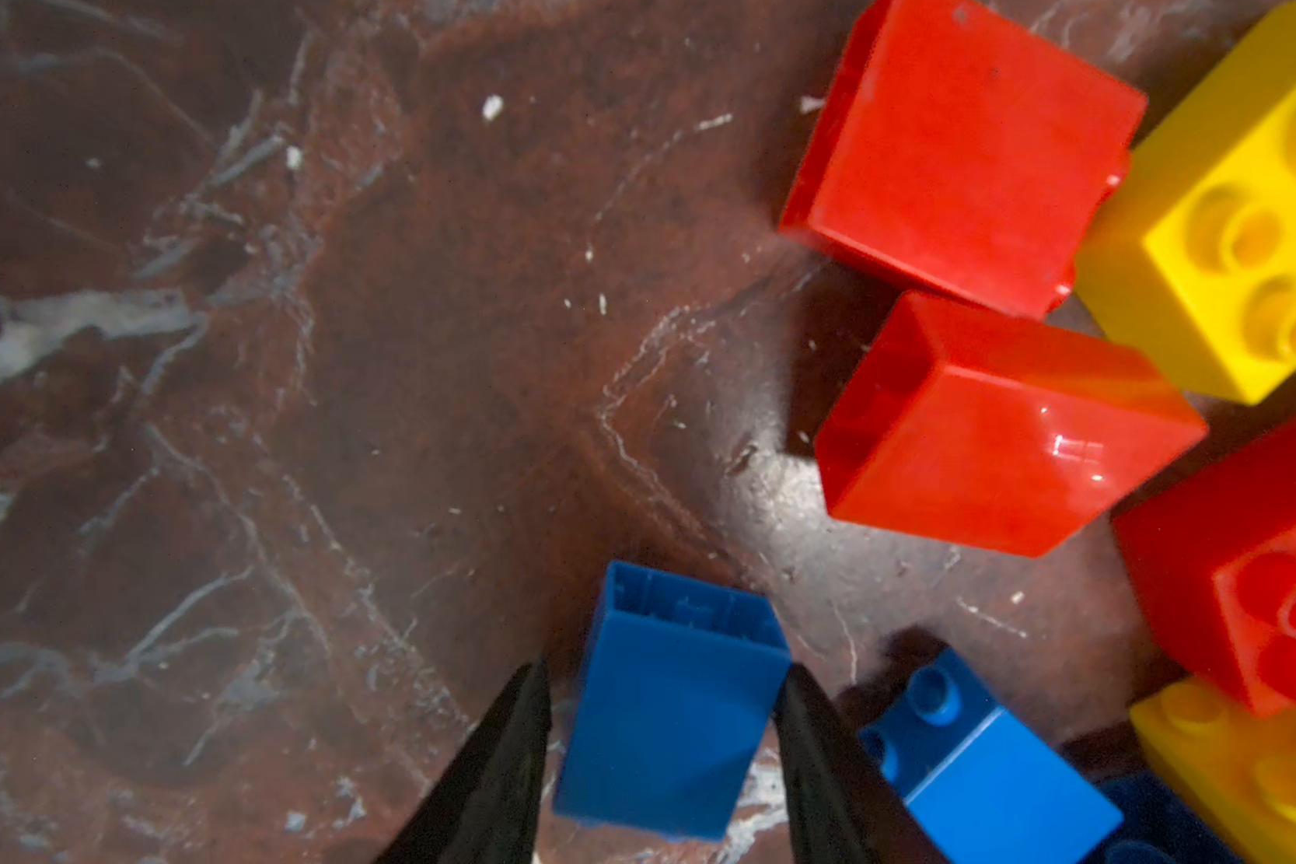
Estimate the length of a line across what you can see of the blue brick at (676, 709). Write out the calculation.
Real span ≈ 3.2 cm
Opposite edges: (583, 686), (764, 731)
Span in pixels = √((764 - 583)² + (731 - 686)²) = 187 px
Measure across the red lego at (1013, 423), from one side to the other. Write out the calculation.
Real span ≈ 3.4 cm
Opposite edges: (984, 546), (1038, 322)
Span in pixels = √((1038 - 984)² + (546 - 322)²) = 230 px
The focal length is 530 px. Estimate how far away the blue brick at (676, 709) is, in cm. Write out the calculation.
Depth = focal length · real span / span in pixels = 530 · 3.2 / 187 = 9.1 cm
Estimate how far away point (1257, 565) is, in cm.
8.5
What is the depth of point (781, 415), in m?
0.09
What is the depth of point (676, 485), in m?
0.10
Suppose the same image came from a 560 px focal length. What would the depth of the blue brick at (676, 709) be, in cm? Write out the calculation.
Depth = focal length · real span / span in pixels = 560 · 3.2 / 187 = 9.6 cm
